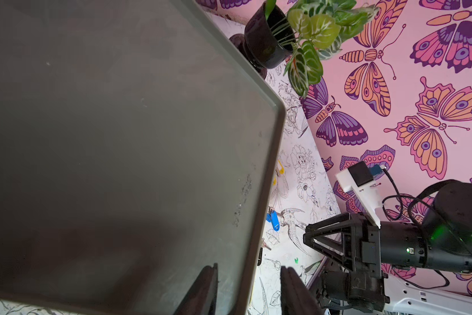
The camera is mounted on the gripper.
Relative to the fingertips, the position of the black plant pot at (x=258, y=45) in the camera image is higher.
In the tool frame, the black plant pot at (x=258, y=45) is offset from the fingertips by 0.5 inches right, 4.6 inches up and 13.3 inches forward.
